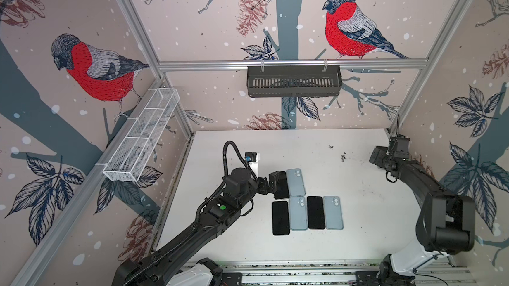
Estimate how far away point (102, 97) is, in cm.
69.8
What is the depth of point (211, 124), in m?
1.251
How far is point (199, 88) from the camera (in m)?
1.081
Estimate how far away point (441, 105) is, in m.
0.887
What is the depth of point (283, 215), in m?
0.912
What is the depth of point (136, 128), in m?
0.788
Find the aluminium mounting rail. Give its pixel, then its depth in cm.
(292, 281), 76.4 cm
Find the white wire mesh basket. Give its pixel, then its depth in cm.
(126, 164), 71.2 cm
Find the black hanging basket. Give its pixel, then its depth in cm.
(274, 81), 110.2 cm
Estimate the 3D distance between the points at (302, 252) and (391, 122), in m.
0.905
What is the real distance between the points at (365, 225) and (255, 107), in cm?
79.0
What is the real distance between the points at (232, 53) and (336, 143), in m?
0.707
